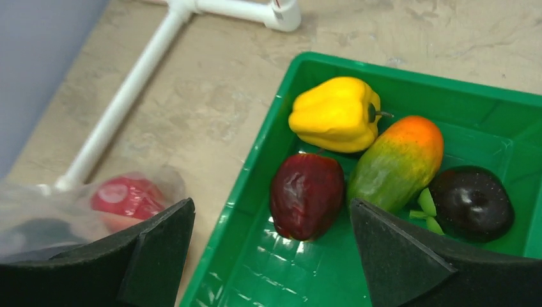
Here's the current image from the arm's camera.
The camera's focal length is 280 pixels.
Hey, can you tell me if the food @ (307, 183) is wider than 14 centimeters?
Nope

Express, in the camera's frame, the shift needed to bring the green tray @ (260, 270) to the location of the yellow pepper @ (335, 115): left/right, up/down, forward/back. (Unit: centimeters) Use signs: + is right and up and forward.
7.4, 16.2, -3.9

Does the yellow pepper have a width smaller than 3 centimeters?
Nope

